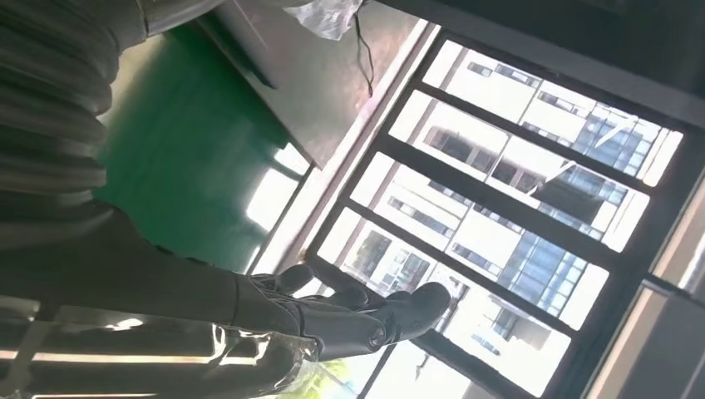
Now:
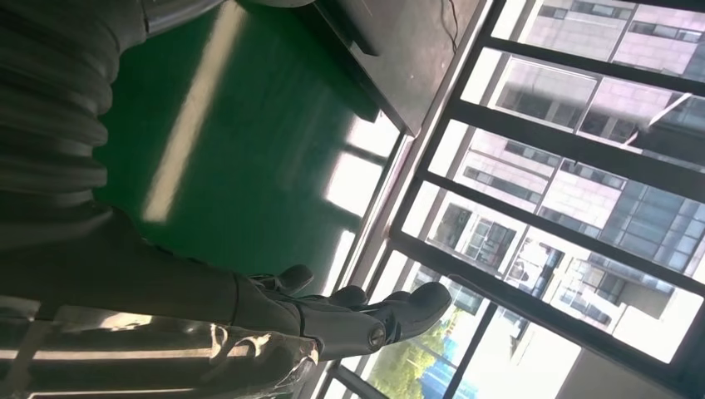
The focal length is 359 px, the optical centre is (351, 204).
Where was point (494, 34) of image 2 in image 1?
[425, 80]
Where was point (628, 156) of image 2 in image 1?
[527, 207]
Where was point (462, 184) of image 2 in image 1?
[381, 216]
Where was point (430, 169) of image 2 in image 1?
[352, 197]
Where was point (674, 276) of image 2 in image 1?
[552, 319]
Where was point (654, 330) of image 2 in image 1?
[535, 365]
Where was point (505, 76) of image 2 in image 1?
[433, 119]
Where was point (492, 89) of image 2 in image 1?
[420, 129]
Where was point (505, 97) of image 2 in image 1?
[432, 137]
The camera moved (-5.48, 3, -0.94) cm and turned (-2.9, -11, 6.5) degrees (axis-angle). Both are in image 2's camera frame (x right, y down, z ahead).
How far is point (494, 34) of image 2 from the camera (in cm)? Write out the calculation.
In image 1: (425, 80)
Lens distortion: small
Without the rotation = (425, 80) rotated by (2.9, 11, -6.5) degrees = (486, 39)
Shift in x = 486 - 494 = -8 px, too small to triangulate
Depth ≈ 236.4 cm
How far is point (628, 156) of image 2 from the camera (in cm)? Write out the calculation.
In image 1: (527, 207)
Lens distortion: small
Without the rotation = (527, 207) rotated by (2.9, 11, -6.5) degrees = (621, 161)
Shift in x = 621 - 628 = -7 px, too small to triangulate
Depth ≈ 207.7 cm
